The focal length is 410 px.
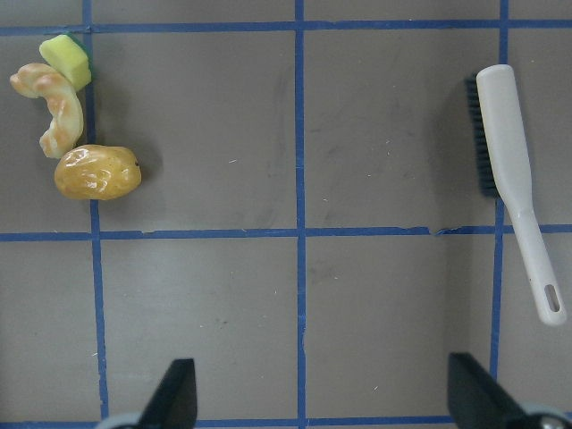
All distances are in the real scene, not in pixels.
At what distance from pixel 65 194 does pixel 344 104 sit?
0.329 meters

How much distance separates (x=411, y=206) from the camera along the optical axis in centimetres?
49.3

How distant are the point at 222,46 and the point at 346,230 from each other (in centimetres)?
25.7

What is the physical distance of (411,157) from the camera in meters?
0.488

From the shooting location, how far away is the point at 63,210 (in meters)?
0.492

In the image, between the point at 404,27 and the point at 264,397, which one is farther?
the point at 264,397

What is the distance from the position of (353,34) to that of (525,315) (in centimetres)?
39.7

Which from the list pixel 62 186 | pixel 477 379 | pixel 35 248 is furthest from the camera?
pixel 35 248

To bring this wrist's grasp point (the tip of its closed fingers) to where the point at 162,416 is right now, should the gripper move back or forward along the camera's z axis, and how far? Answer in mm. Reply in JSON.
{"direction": "back", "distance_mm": 50}

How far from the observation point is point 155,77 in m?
0.479

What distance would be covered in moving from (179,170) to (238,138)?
0.259 ft

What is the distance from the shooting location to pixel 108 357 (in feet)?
1.661

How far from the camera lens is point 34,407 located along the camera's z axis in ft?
1.677

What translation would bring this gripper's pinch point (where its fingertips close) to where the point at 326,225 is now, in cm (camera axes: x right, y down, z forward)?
(3.1, -4.3, 33.4)

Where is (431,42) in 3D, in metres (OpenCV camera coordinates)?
(0.161, -0.195, 0.476)

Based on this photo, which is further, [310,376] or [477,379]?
[310,376]

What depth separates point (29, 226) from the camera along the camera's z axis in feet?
1.616

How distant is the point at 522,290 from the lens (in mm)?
503

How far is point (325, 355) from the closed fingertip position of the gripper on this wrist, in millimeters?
369

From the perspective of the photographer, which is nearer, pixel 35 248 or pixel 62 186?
pixel 62 186

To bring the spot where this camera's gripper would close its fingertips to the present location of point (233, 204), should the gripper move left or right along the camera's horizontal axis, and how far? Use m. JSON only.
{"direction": "left", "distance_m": 0.079}

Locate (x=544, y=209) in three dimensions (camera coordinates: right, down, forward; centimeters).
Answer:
(30.4, -0.2, 49.4)

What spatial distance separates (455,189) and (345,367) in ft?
0.834

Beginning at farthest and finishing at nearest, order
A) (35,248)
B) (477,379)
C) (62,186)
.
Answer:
(35,248) → (62,186) → (477,379)

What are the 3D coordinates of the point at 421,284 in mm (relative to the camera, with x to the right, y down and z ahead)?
(158, 89, 501)

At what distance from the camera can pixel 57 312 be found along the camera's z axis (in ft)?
1.642

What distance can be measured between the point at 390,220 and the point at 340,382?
0.209m
